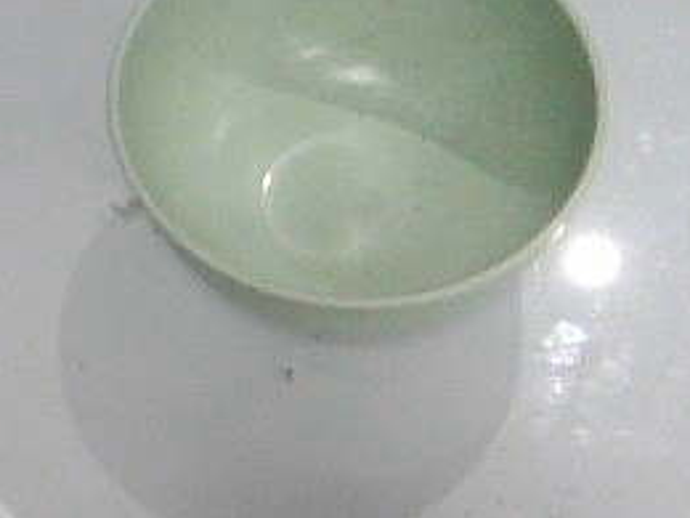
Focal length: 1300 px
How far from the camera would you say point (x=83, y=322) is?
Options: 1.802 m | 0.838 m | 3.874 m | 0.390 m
0.390 m

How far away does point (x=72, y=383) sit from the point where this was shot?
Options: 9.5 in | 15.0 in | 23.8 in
15.0 in

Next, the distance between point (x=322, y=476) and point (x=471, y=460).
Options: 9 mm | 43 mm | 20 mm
43 mm

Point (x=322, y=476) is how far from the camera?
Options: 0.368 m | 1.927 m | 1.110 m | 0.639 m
0.368 m

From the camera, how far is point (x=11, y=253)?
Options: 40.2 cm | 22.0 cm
40.2 cm

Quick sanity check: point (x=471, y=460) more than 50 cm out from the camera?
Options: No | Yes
No

